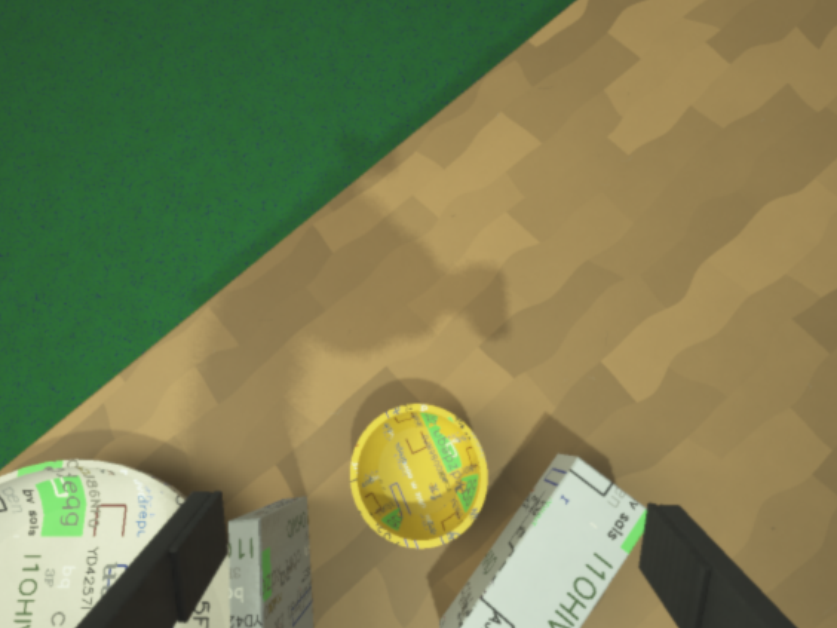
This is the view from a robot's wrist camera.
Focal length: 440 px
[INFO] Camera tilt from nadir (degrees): 16
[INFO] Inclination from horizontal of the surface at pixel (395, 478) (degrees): 0
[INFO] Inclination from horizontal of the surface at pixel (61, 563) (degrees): 0
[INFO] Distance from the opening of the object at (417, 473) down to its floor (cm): 2.3
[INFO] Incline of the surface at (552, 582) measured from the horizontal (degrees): 0
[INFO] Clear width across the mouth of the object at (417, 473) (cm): 5.9
